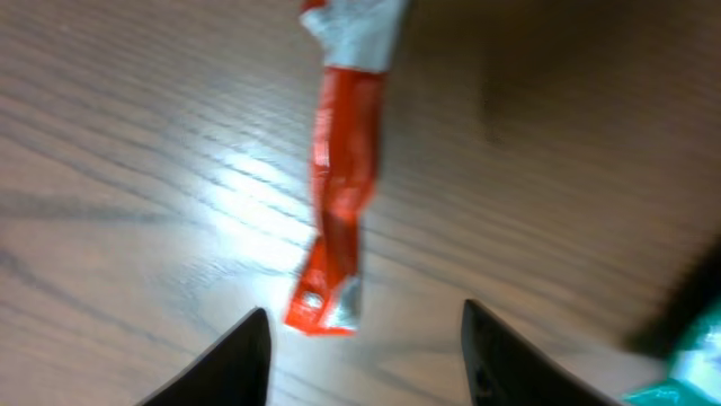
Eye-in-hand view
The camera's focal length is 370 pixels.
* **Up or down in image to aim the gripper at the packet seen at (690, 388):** Down.
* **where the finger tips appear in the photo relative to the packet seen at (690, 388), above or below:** Above.
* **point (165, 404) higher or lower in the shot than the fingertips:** Lower.
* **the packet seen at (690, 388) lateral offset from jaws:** 13.7 centimetres right.
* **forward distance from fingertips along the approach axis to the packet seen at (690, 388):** 3.4 centimetres.
